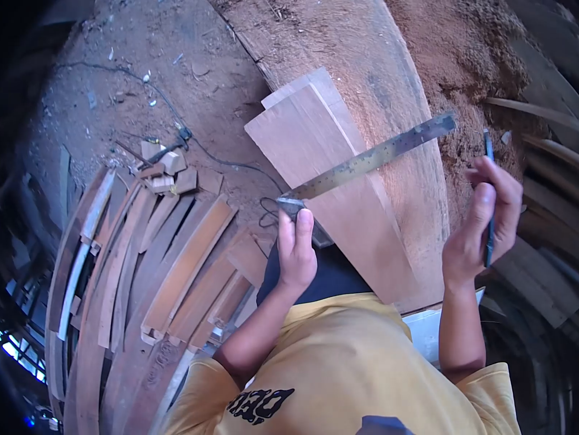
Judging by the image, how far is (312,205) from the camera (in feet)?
0.983

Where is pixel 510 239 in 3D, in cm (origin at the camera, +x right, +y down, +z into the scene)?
(21.5, 1.9, 13.6)

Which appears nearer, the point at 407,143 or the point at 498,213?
the point at 498,213

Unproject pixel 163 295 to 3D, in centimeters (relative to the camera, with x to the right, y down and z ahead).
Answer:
(-67.0, 39.2, 98.3)

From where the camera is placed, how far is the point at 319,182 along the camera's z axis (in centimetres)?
27.5

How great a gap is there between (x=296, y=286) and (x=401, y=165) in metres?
0.251

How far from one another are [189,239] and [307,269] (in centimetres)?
98.8

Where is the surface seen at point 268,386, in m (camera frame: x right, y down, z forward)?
(-0.030, 0.189, 0.199)

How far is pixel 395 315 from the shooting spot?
0.466m

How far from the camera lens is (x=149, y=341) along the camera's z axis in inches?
34.23

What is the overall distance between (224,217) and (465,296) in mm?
1175

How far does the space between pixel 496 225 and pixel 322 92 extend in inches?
9.53

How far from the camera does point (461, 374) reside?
8.92 inches

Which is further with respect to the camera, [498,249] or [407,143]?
[407,143]

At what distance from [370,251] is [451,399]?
0.266 m

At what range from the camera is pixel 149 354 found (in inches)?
34.38

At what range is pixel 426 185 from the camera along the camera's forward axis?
1.079 ft

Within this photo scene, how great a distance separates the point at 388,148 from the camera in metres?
0.233

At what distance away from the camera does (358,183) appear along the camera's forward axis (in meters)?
0.271

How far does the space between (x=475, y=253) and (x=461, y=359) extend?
0.745 feet
